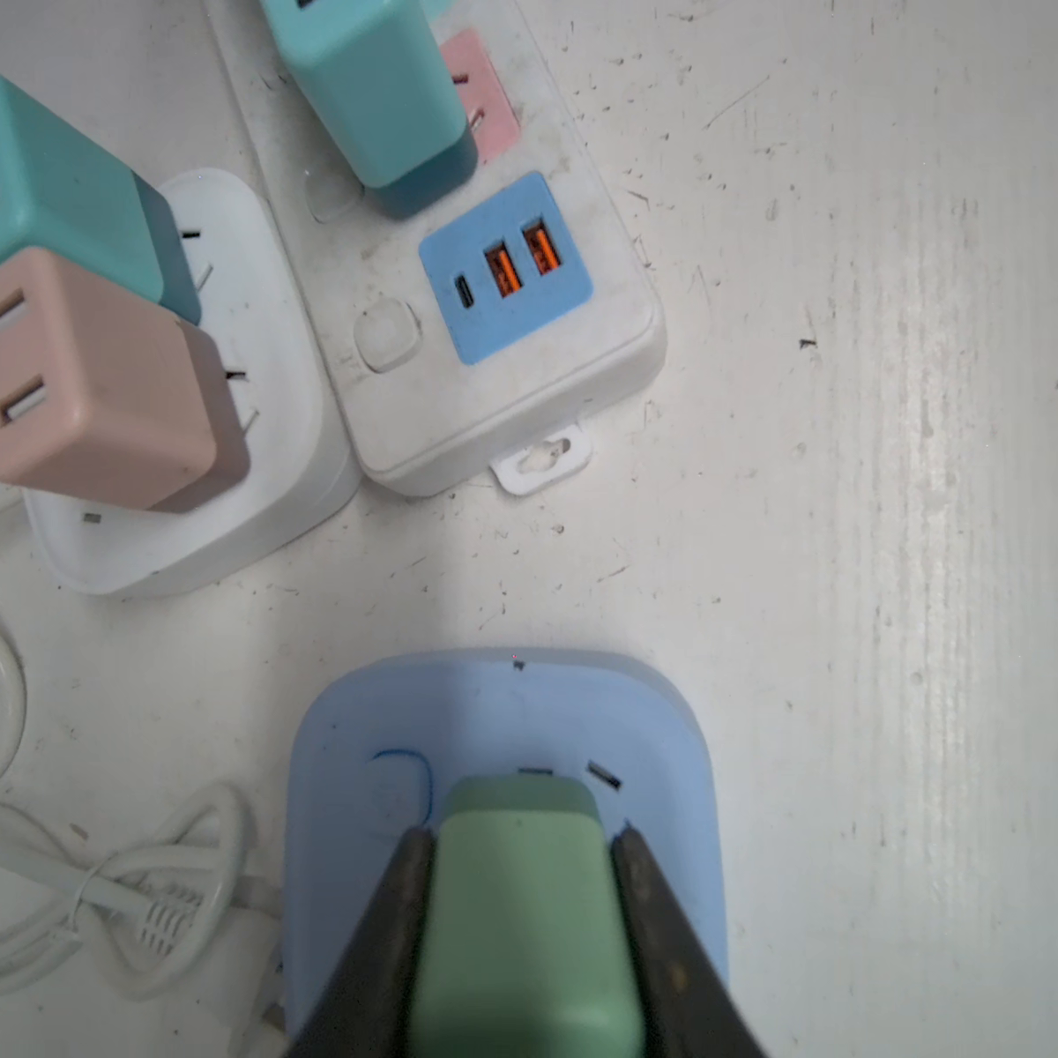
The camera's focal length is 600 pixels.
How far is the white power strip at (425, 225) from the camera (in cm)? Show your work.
Physical size ≈ 7.8 cm
Edges: (295, 270), (595, 168)
Apparent size = √((595 − 295)² + (270 − 168)²) = 317 px
Distance = focal length × physical size / apparent size = 600 × 7.8 / 317 = 14.8 cm
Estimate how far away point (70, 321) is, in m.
0.113
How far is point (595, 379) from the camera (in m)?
0.136
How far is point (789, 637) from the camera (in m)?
0.143
